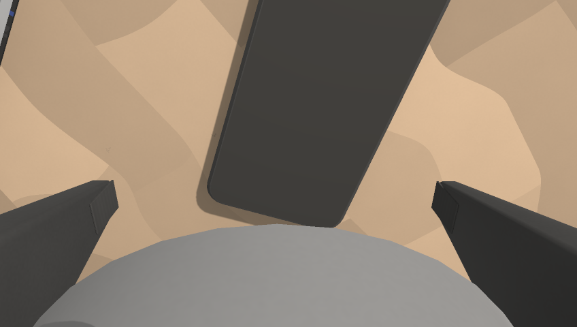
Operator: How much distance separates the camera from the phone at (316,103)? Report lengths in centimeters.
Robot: 15.2 cm.
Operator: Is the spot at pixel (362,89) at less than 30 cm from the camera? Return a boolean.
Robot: True
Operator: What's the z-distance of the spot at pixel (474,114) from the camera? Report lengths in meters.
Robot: 0.166 m.
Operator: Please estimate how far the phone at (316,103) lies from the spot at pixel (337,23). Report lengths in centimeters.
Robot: 3.2 cm.
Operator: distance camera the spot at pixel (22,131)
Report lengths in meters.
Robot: 0.161 m.
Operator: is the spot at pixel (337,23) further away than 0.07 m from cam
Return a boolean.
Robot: True
